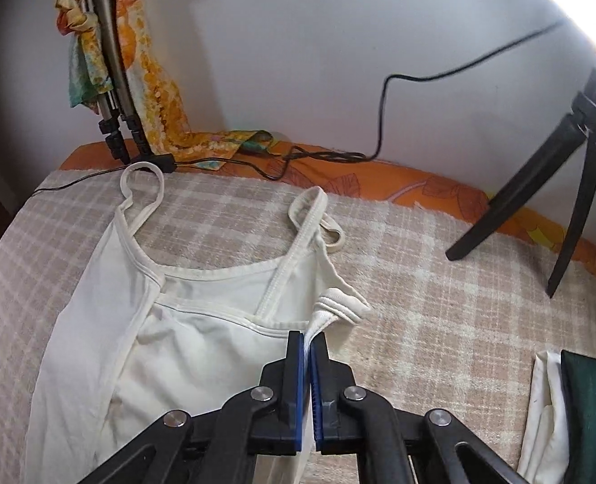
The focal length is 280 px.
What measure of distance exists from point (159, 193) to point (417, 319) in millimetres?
271

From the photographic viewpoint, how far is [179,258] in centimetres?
22.0

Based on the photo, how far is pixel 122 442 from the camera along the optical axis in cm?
12.2

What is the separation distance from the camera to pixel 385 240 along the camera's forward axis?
0.219 meters

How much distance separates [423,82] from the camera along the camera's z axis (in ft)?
0.642

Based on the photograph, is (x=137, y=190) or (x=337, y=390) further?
(x=137, y=190)

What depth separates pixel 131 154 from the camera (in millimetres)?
333

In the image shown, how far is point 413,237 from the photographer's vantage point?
8.65 inches

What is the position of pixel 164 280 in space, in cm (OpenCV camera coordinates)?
(-10.8, 3.0, 20.1)

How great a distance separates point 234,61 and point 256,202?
0.517 ft

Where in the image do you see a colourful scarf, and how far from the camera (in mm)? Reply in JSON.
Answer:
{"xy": [150, 84], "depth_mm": 248}

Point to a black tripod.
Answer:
(579, 213)

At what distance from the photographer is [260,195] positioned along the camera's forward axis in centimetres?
25.5

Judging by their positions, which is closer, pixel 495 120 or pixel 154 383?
pixel 154 383

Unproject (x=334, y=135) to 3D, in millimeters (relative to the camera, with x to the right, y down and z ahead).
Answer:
(40, -118, 286)

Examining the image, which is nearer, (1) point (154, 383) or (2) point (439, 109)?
(1) point (154, 383)

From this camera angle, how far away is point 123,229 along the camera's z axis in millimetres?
219

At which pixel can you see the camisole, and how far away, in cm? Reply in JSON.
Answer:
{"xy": [190, 336], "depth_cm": 17.3}

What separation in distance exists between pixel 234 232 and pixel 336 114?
159 mm

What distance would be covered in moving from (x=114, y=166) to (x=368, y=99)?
0.344 metres
